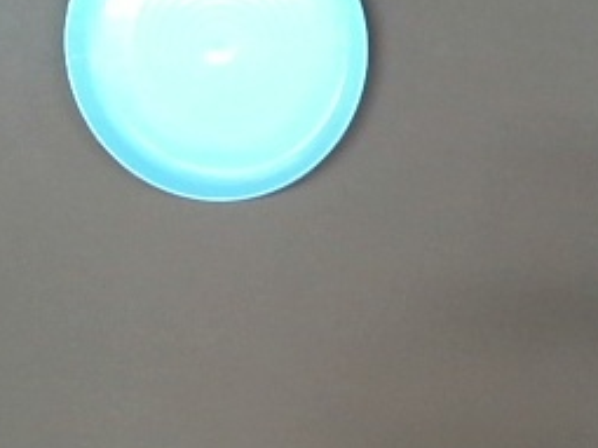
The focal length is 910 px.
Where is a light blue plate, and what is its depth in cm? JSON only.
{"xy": [219, 48], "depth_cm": 56.0}
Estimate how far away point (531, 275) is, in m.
0.592
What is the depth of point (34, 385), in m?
0.618
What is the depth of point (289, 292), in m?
0.599
